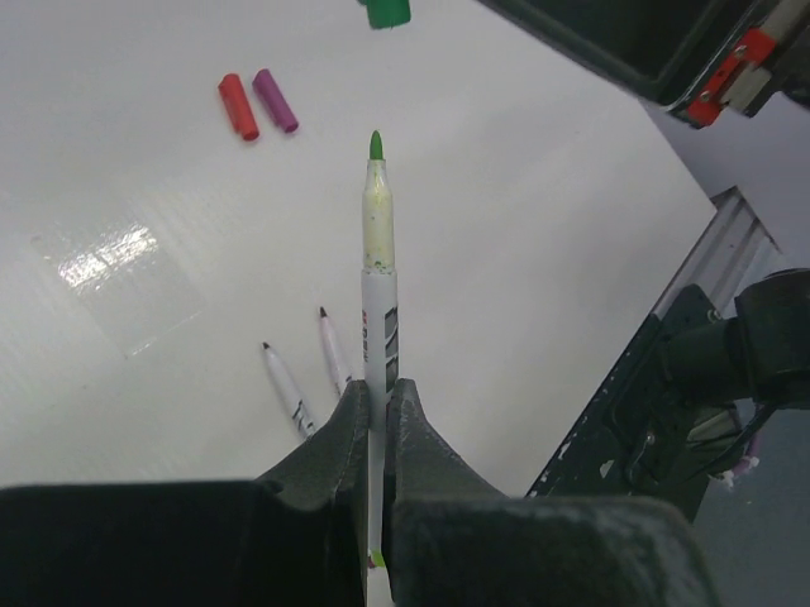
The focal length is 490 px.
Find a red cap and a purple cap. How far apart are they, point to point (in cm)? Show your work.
Red cap: pixel (237, 108), depth ≈ 30.0 cm
Purple cap: pixel (275, 100), depth ≈ 31.4 cm
Gap across the image ≈ 2.2 cm
Depth gap = 31.4 - 30.0 = 1.4 cm
Straight-line distance = √(gap across the image² + depth gap²) = √(2.2² + 1.4²) = 2.6 cm
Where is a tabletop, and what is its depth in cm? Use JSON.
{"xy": [532, 253], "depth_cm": 39.5}
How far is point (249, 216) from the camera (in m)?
0.291
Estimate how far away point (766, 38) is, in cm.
10.2
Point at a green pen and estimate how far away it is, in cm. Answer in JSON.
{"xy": [377, 240], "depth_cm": 12.6}
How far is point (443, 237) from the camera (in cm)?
35.6
